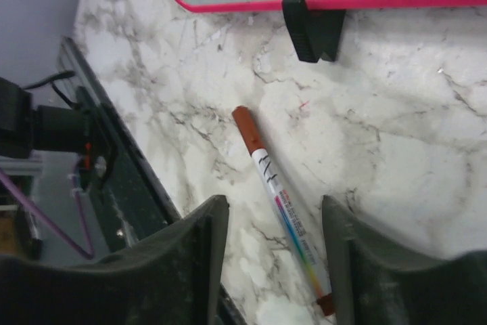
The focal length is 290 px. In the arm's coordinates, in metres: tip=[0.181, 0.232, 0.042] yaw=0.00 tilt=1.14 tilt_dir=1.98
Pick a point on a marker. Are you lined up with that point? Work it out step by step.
Marker: at (276, 186)
Where the gripper would land if it went straight down: (310, 200)
Offset right in the image ≈ -0.021 m
Offset up in the image ≈ 0.009 m
Image right, in the arm's axes = (cos(yaw), sin(yaw)) = (cos(0.00), sin(0.00)) = (1.000, 0.000)
Image up, in the arm's axes = (-sin(yaw), cos(yaw)) = (0.000, 1.000)
Move = offset right × image right + offset up × image up = -0.021 × (1.000, 0.000) + 0.009 × (0.000, 1.000) = (-0.021, 0.009) m
New position = tip + move = (0.181, 0.232) + (-0.021, 0.009) = (0.160, 0.241) m
Distance to move = √((-0.021)² + 0.009²) = 0.023 m
Lined up (within 0.02 m)? 0.023 ≥ 0.02, so no
